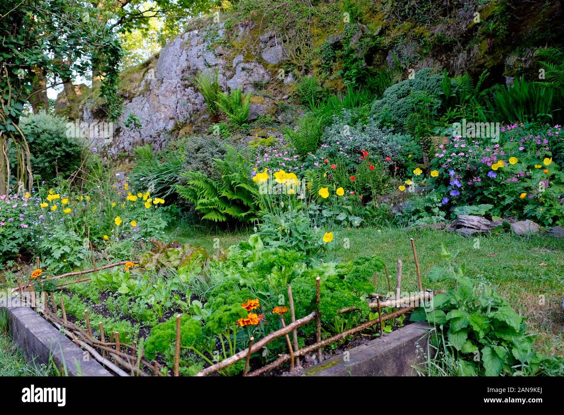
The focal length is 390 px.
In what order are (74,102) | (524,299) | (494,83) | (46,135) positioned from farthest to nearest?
(74,102)
(46,135)
(494,83)
(524,299)

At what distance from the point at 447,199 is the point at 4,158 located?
588 centimetres

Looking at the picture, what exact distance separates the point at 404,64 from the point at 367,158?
3366 mm

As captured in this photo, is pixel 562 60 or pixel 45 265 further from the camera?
pixel 562 60

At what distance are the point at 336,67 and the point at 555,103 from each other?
4.70 m

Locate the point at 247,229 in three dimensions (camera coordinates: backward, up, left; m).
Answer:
(-5.59, -0.32, 0.51)

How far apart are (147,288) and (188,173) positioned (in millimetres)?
3168

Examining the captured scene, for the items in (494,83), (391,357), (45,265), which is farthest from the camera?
(494,83)

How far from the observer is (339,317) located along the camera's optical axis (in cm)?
194

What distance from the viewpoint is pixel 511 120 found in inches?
227

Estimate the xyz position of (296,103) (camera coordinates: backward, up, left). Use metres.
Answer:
(-8.97, 2.40, -0.35)

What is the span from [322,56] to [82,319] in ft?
27.2

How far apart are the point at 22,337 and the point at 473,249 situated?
367 cm

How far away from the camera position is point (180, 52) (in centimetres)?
1115

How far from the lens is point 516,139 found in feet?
16.9

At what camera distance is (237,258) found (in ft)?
8.89

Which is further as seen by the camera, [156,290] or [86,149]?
[86,149]

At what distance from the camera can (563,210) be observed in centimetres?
401

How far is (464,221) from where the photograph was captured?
430 centimetres

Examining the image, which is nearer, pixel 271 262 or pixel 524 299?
pixel 271 262

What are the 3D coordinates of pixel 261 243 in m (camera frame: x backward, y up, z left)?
(-2.85, -0.26, 0.15)

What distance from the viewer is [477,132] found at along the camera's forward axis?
5621mm

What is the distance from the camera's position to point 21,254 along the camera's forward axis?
4.50 metres
